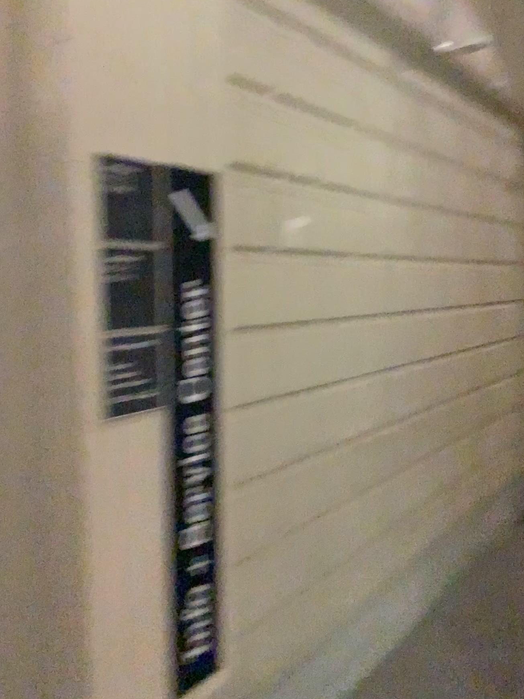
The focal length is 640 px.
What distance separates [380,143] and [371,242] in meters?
0.47

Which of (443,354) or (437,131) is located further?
(443,354)

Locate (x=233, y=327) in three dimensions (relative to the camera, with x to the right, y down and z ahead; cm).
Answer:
(-10, -8, 217)

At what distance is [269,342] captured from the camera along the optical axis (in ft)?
7.72

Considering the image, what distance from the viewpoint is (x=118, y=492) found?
64.2 inches

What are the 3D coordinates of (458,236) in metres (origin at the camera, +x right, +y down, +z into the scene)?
(1.15, -0.66, 3.75)

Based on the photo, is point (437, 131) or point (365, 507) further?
point (437, 131)

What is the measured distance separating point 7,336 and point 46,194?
1.18 ft

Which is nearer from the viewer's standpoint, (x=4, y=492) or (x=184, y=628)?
(x=4, y=492)

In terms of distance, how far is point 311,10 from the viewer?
7.99 feet

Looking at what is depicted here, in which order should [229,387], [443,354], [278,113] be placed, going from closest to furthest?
[229,387]
[278,113]
[443,354]

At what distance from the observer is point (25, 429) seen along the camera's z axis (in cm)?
160

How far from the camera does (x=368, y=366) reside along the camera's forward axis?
9.78 feet

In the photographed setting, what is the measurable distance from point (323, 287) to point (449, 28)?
1711mm

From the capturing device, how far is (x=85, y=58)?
1.47 meters

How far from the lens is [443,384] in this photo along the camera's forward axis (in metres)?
3.73

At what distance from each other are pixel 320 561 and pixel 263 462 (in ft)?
2.20

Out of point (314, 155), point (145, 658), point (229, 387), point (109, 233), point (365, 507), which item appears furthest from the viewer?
point (365, 507)

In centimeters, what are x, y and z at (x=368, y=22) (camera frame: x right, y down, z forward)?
(46, -142, 275)

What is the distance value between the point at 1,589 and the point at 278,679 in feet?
4.63

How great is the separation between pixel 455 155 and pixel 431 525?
2136 mm

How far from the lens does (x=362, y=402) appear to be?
2957 millimetres

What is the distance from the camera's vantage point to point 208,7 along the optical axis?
5.84ft
